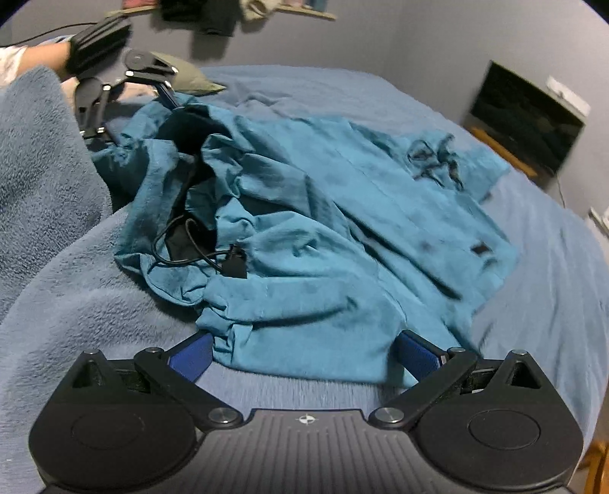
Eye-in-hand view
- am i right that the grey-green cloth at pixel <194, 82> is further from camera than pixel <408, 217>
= yes
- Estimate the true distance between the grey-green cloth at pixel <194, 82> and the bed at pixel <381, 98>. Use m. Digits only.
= 0.748
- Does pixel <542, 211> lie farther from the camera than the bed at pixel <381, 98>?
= no
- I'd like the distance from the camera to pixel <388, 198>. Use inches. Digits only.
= 22.6
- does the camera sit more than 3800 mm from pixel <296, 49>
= no
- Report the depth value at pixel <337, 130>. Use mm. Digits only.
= 709
